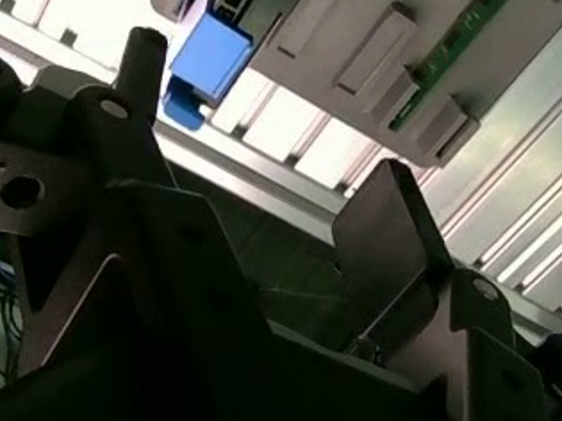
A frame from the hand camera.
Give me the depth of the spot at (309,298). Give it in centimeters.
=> Approx. 156.1 centimeters.
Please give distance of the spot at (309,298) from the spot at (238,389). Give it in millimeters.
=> Approx. 1501 millimeters.
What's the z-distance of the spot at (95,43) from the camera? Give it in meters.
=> Approx. 0.410 meters.
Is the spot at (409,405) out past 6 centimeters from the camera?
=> Yes.
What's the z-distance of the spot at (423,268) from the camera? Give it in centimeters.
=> Approx. 12.9 centimeters.
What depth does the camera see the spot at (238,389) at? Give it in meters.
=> Approx. 0.071 meters.
